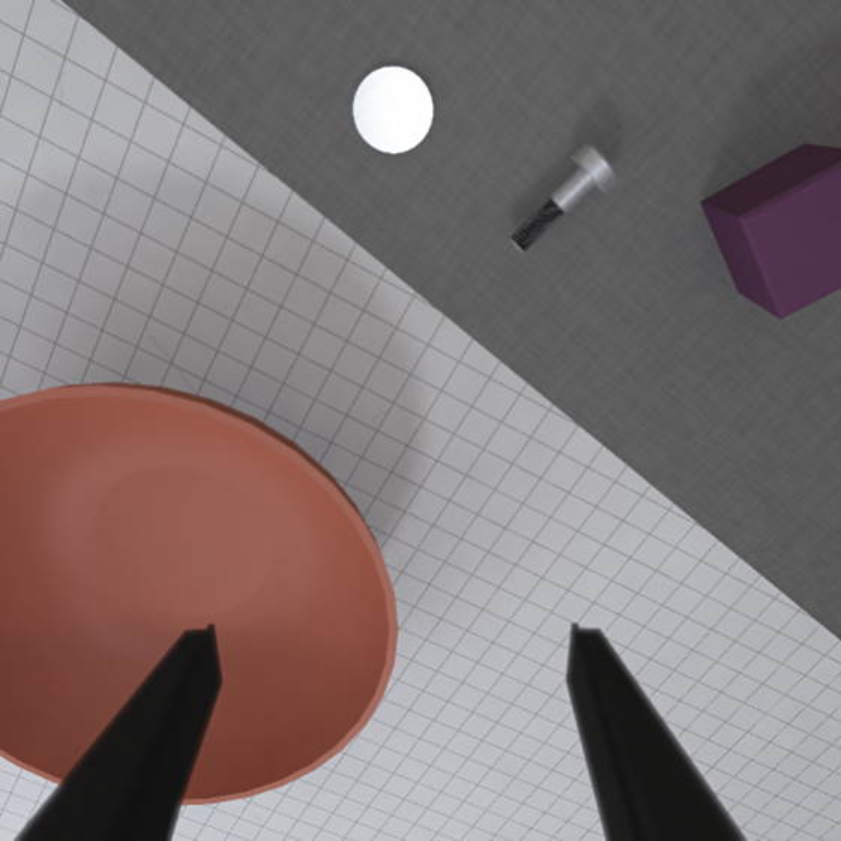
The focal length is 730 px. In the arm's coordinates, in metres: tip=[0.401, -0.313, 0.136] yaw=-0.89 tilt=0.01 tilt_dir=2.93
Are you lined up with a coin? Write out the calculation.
Coin: pixel (392, 110)
Spot straight below the gripper: (411, 327)
Error right in the image: about -0.004 m
Error up in the image: about 0.069 m
Image right, in the arm's axes = (cos(yaw), sin(yaw)) = (cos(-0.89), sin(-0.89)) = (0.629, -0.777)
Image up, in the arm's axes = (-sin(yaw), cos(yaw)) = (0.777, 0.629)
Move = error right * image right + error up * image up = -0.004 * (0.629, -0.777) + 0.069 * (0.777, 0.629) = (0.051, 0.047) m
Goal = tip + move = (0.401, -0.313) + (0.051, 0.047) = (0.452, -0.266) m
Distance to move = sqrt(0.051^2 + 0.047^2) = 0.069 m
Lined up (within 0.02 m)? 0.069 >= 0.02, so no
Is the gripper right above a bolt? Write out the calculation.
Bolt: pixel (569, 194)
Spot straight below the gripper: (411, 327)
Error right in the image: about 0.049 m
Error up in the image: about 0.046 m
Image right, in the arm's axes = (cos(yaw), sin(yaw)) = (cos(-0.89), sin(-0.89)) = (0.629, -0.777)
Image up, in the arm's axes = (-sin(yaw), cos(yaw)) = (0.777, 0.629)
Move = error right * image right + error up * image up = 0.049 * (0.629, -0.777) + 0.046 * (0.777, 0.629) = (0.067, -0.009) m
Goal = tip + move = (0.401, -0.313) + (0.067, -0.009) = (0.468, -0.322) m
Distance to move = sqrt(0.067^2 + (-0.009)^2) = 0.068 m
Lined up (within 0.02 m)? 0.068 >= 0.02, so no
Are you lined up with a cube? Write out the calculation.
Cube: pixel (783, 229)
Spot straight below the gripper: (411, 327)
Error right in the image: about 0.104 m
Error up in the image: about 0.039 m
Image right, in the arm's axes = (cos(yaw), sin(yaw)) = (cos(-0.89), sin(-0.89)) = (0.629, -0.777)
Image up, in the arm's axes = (-sin(yaw), cos(yaw)) = (0.777, 0.629)
Move = error right * image right + error up * image up = 0.104 * (0.629, -0.777) + 0.039 * (0.777, 0.629) = (0.096, -0.056) m
Goal = tip + move = (0.401, -0.313) + (0.096, -0.056) = (0.497, -0.369) m
Distance to move = sqrt(0.096^2 + (-0.056)^2) = 0.111 m
Lined up (within 0.02 m)? 0.111 >= 0.02, so no
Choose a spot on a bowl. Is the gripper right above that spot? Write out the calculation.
Bowl: pixel (168, 559)
Spot straight below the gripper: (411, 327)
Error right in the image: about -0.095 m
Error up in the image: about -0.092 m
Image right, in the arm's axes = (cos(yaw), sin(yaw)) = (cos(-0.89), sin(-0.89)) = (0.629, -0.777)
Image up, in the arm's axes = (-sin(yaw), cos(yaw)) = (0.777, 0.629)
Move = error right * image right + error up * image up = -0.095 * (0.629, -0.777) + (-0.092) * (0.777, 0.629) = (-0.131, 0.016) m
Goal = tip + move = (0.401, -0.313) + (-0.131, 0.016) = (0.270, -0.297) m
Distance to move = sqrt((-0.131)^2 + 0.016^2) = 0.132 m
Lined up (within 0.02 m)? 0.132 >= 0.02, so no
